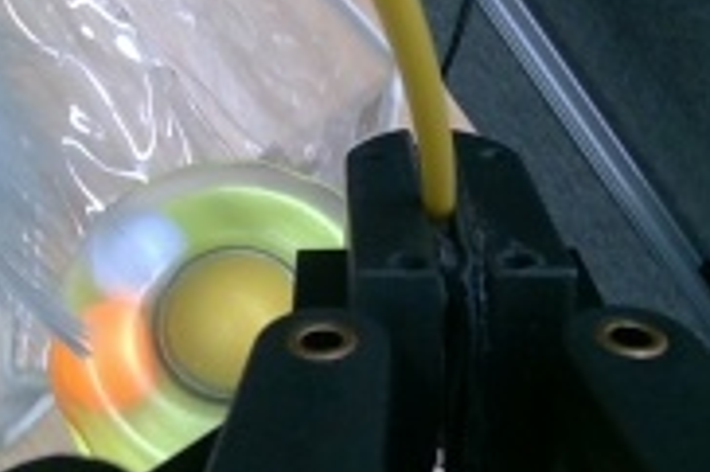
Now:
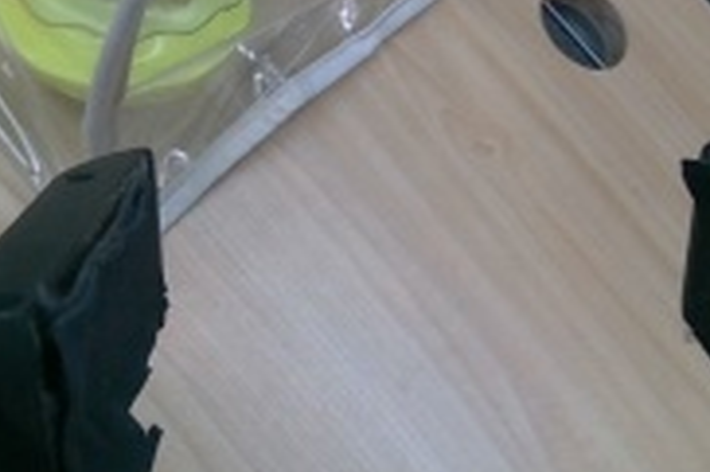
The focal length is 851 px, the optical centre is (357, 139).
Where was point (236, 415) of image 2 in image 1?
out of view
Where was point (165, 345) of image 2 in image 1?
out of view
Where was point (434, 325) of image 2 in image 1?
hidden
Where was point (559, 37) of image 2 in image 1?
hidden
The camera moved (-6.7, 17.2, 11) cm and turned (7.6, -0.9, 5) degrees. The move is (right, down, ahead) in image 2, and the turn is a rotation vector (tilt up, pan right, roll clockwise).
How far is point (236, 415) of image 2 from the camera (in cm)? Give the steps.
Match in image 1: out of view, so can't triangulate
Depth: about 27.8 cm
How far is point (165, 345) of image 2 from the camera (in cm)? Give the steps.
Match in image 1: out of view, so can't triangulate
Depth: about 27.9 cm
